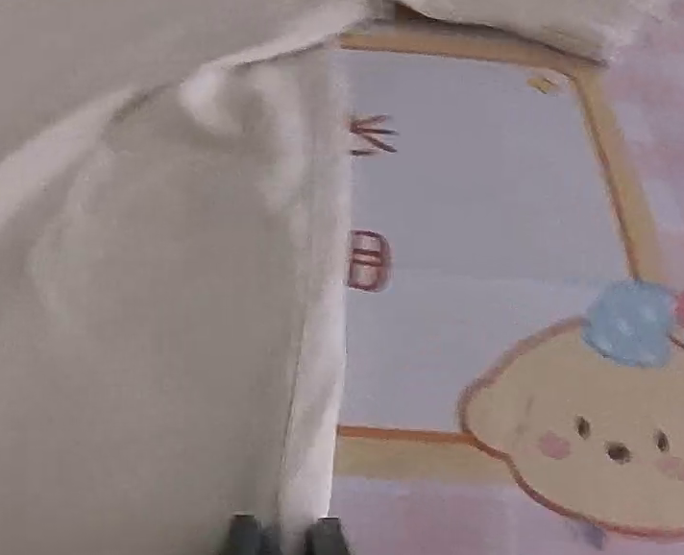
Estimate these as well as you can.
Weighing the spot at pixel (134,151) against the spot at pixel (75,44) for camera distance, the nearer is the spot at pixel (134,151).
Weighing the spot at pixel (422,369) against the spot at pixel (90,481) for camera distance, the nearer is the spot at pixel (90,481).
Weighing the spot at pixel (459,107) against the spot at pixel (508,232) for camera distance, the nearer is the spot at pixel (508,232).
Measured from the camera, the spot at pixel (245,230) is 21.7 cm away.
